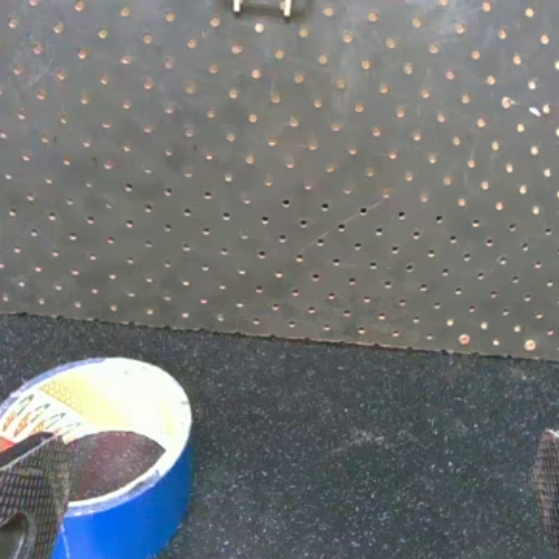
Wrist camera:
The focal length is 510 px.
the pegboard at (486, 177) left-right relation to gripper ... Right.
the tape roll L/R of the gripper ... Left.
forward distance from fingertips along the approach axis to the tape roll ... 13.6 cm.
